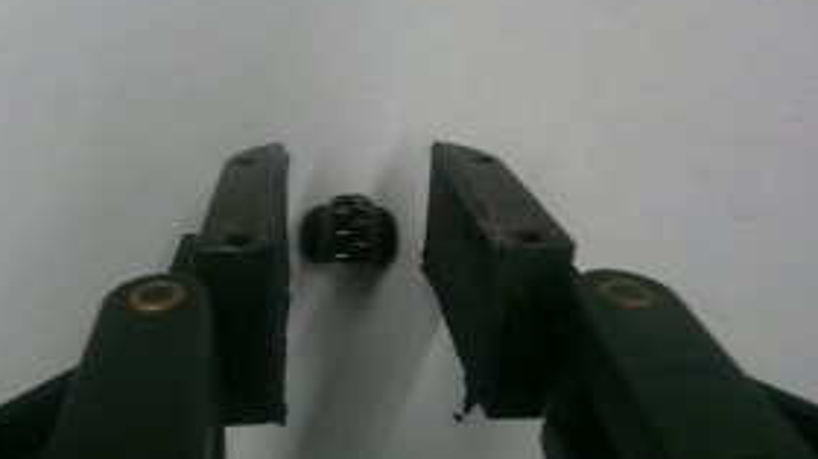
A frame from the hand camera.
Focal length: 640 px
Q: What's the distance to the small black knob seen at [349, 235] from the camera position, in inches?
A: around 4.3 inches
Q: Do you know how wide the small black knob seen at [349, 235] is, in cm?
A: around 1.1 centimeters
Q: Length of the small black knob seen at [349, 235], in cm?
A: around 1.6 centimeters
